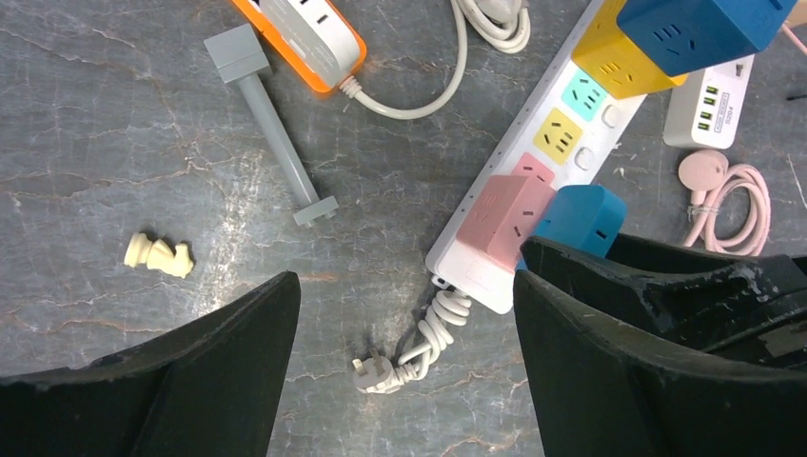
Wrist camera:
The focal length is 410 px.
If the grey T-bar near column 276, row 143 were pushed a little toward the right edge of the frame, would it get farther from the centre?
Answer: No
In a top-to-bottom list of what's in the photo, would the grey T-bar near column 276, row 143 be placed after the white plug near column 381, row 373?
Answer: No
Should a rope on the grey T-bar near column 276, row 143 be pulled rightwards to centre it in the frame?
Answer: Yes
